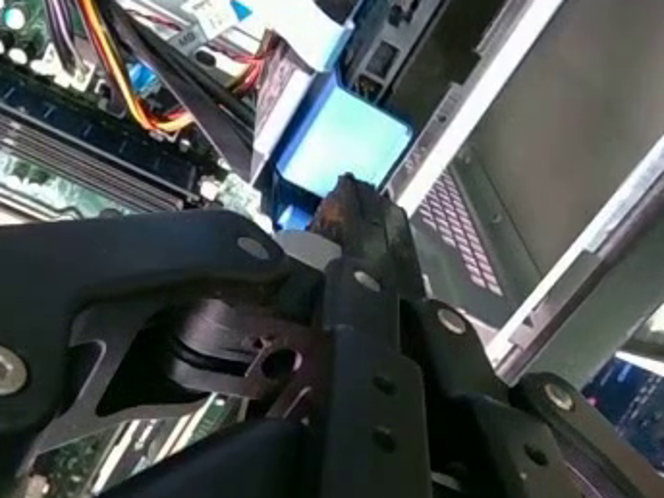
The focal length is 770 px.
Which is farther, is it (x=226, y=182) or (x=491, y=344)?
(x=226, y=182)

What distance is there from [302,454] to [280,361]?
29 millimetres

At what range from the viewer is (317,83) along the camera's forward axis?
188 mm

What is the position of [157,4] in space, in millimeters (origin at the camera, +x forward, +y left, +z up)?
(314, 72, 100)

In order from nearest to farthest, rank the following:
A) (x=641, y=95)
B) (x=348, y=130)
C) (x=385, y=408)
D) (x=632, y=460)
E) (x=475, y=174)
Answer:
(x=385, y=408) < (x=632, y=460) < (x=348, y=130) < (x=641, y=95) < (x=475, y=174)

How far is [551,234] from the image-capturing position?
24.6 cm

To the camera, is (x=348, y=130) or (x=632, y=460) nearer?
(x=632, y=460)

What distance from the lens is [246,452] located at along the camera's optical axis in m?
0.081

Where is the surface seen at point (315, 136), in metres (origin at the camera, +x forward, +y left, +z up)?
(0.183, 0.004, 0.027)

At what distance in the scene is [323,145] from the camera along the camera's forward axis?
0.184 meters

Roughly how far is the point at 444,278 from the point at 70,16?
15.0 centimetres

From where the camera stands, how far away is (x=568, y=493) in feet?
0.293

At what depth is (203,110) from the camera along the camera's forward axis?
0.256 metres

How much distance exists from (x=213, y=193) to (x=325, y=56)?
0.210 m

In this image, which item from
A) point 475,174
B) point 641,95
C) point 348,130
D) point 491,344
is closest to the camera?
point 348,130

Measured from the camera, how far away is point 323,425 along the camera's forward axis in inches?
3.21

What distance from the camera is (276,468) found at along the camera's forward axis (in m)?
0.081

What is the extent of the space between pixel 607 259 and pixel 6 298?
0.486 ft

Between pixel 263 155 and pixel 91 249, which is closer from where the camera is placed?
pixel 91 249

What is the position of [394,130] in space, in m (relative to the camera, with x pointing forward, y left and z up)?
(0.182, -0.015, 0.028)

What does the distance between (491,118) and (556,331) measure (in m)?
0.158

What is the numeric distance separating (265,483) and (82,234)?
0.040 m

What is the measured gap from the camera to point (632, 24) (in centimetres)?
25.1
